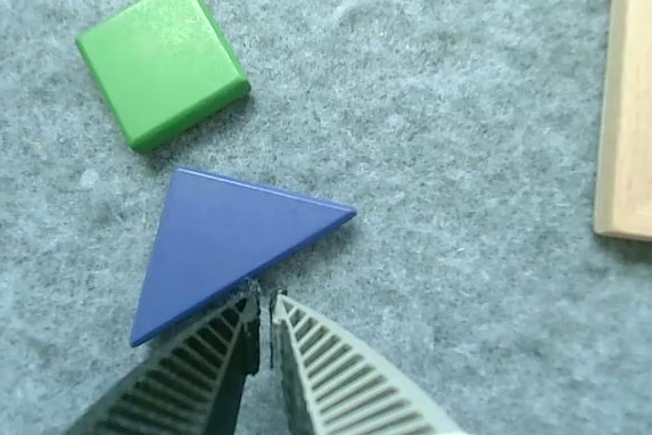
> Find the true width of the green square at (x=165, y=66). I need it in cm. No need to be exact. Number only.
3
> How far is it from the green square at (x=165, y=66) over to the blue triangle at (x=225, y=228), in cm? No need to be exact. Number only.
5
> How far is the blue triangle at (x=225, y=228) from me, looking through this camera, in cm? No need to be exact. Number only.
13
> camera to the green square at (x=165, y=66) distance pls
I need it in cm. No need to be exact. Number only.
13
